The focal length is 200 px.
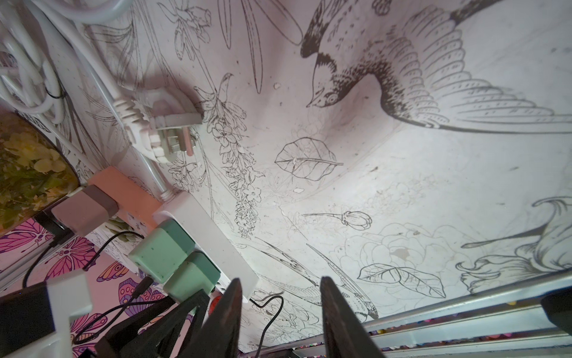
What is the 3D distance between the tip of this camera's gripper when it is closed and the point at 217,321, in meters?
0.034

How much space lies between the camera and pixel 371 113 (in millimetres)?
111

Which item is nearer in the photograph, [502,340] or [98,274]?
[502,340]

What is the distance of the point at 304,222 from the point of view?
181 mm

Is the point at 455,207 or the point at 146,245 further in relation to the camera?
the point at 146,245

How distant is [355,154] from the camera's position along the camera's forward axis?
127mm

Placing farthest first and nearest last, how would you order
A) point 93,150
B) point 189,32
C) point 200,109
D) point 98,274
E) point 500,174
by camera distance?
point 98,274, point 93,150, point 200,109, point 189,32, point 500,174

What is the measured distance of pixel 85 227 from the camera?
0.775ft

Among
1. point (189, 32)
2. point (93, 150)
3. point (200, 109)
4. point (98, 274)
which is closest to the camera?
point (189, 32)

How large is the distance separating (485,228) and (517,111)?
67 mm

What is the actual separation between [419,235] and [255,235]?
154mm

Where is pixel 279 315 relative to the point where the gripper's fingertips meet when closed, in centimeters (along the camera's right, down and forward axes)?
(-0.3, 16.4, 23.6)

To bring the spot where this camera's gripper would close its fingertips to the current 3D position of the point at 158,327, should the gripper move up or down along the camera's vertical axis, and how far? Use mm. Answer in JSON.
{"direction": "down", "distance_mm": 76}

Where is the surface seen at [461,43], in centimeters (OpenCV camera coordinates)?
(7.5, -5.1, 8.3)

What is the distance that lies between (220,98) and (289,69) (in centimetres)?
5.6

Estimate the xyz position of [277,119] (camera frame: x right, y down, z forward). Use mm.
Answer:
(-2, -35, 136)

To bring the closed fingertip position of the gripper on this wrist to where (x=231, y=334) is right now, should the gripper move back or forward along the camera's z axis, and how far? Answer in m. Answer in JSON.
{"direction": "back", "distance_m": 0.018}

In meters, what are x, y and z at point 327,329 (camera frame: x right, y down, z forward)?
(0.020, 0.060, 0.084)

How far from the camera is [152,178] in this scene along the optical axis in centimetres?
25.2

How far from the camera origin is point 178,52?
0.454 ft

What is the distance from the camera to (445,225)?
129mm

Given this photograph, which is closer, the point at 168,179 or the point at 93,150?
the point at 168,179

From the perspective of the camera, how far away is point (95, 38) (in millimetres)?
162

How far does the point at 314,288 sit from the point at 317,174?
0.510ft

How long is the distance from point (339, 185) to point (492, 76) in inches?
3.49

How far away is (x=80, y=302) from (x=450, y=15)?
0.270 metres

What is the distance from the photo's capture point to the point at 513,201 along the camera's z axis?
0.347 ft
